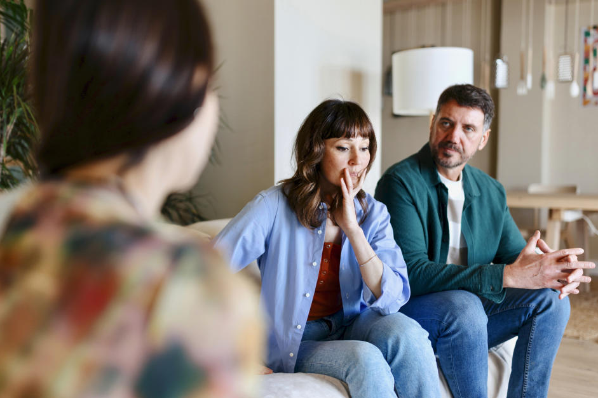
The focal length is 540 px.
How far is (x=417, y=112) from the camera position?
3.48 m

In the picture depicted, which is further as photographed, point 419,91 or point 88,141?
point 419,91

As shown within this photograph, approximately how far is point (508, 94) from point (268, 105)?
3627 millimetres

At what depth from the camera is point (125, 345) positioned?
0.36 meters

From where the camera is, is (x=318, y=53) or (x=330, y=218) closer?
(x=330, y=218)

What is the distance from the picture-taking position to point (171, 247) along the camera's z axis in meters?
0.38

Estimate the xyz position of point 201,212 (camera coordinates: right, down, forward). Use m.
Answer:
(-0.49, 0.07, 2.72)

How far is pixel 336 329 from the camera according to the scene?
5.42 ft

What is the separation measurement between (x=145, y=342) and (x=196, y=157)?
0.18m

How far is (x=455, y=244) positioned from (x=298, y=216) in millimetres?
748

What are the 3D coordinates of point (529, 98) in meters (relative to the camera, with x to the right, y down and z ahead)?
(2.22, -0.97, 5.16)

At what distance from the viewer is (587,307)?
12.4ft

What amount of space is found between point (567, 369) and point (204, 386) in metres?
2.78

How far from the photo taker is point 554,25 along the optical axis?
17.2 ft

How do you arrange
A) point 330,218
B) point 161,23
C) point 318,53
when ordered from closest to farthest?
point 161,23 < point 330,218 < point 318,53

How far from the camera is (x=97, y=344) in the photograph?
0.36m

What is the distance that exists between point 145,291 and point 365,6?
2.96 m

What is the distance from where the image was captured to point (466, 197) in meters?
2.05

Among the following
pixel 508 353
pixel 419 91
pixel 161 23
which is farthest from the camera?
pixel 419 91

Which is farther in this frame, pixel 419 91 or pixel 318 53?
pixel 419 91

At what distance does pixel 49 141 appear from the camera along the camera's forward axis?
464mm

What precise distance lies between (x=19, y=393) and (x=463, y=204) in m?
1.88

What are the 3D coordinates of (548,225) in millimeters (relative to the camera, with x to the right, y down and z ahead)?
(1918, 206, 4136)
